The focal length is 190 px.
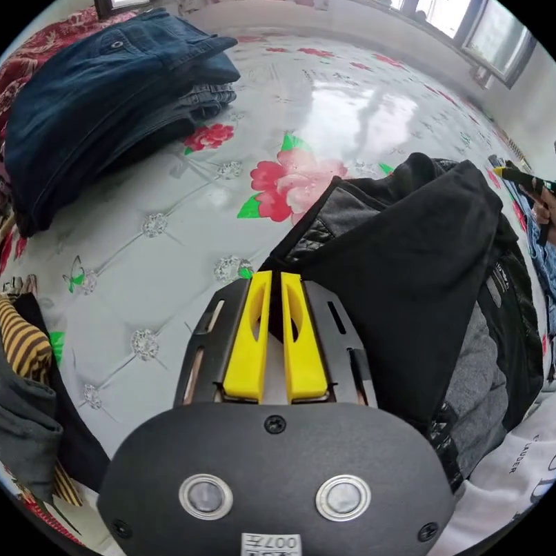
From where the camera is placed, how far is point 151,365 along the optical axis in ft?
0.475

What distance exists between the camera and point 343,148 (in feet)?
0.735

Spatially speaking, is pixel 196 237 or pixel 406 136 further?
pixel 406 136

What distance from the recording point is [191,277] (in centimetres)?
16.8

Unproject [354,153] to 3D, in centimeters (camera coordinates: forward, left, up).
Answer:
(22.3, -10.6, 17.1)

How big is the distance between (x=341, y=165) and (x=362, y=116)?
6.75 inches

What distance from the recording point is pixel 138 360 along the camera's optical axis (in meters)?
0.145

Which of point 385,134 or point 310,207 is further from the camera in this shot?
point 385,134

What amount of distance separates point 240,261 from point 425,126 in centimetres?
50.9

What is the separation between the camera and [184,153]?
0.208m

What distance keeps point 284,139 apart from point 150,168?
185 millimetres

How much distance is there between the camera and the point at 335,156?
21.8 centimetres

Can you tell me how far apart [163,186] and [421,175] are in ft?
1.112

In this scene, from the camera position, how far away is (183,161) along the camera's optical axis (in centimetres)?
20.4

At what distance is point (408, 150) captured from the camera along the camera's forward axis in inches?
9.50

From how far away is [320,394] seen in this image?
0.200ft

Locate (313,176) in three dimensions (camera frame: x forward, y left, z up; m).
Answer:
(0.206, -0.041, 0.118)

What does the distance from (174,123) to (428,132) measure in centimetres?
49.4

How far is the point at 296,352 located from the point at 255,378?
2.0cm

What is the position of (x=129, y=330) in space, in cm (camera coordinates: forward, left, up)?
(15.1, 14.3, -5.1)
